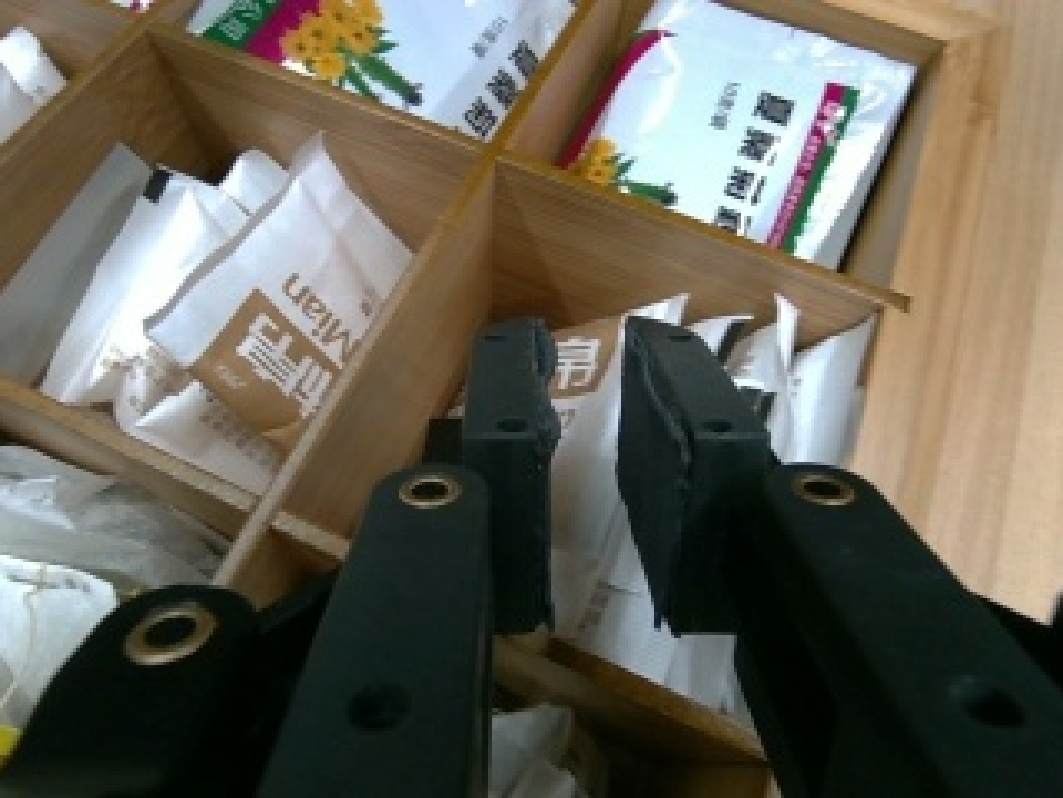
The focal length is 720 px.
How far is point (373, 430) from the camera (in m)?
0.112
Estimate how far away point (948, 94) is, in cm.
13.5
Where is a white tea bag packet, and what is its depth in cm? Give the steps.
Location: (749, 108)
Opposite edges: (616, 74), (875, 168)
Apparent size = √((875 - 616)² + (168 - 74)²) = 276 px
True size ≈ 5.7 cm
Distance from the camera = focal length × true size / apparent size = 720 × 5.7 / 276 = 14.9 cm
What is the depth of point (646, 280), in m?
0.129
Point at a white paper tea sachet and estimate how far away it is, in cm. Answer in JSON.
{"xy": [264, 320], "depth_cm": 12.0}
